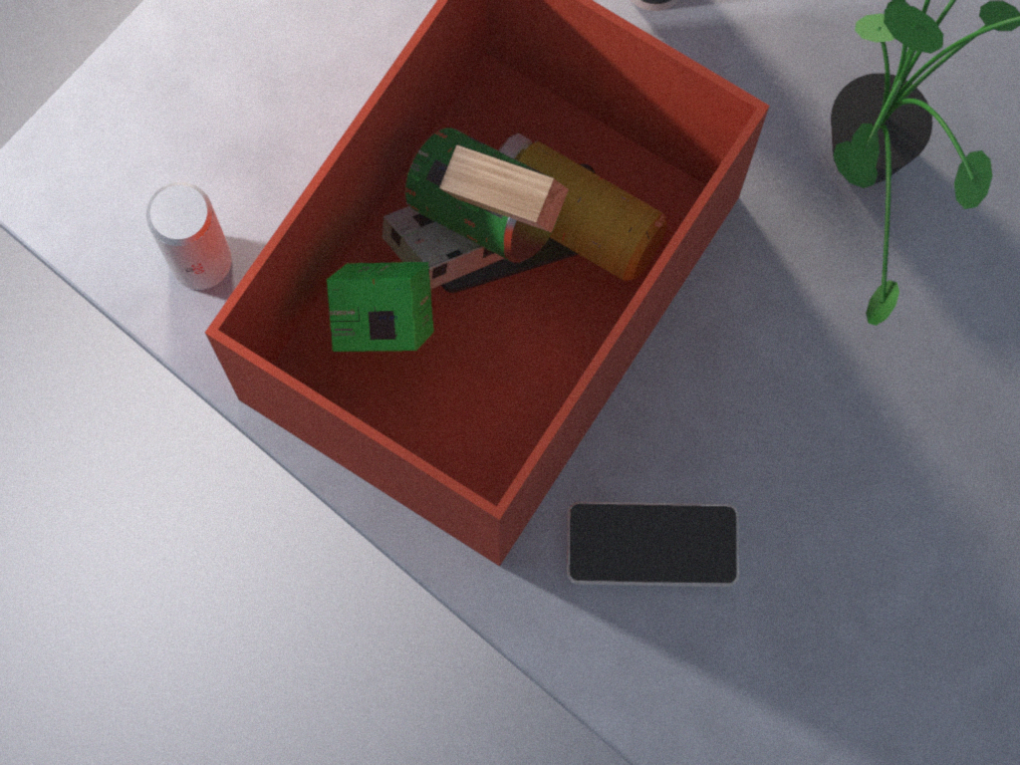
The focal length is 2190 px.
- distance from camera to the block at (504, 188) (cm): 168
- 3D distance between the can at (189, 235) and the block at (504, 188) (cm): 26
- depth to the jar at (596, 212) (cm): 178
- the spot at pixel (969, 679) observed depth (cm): 179
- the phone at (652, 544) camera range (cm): 180
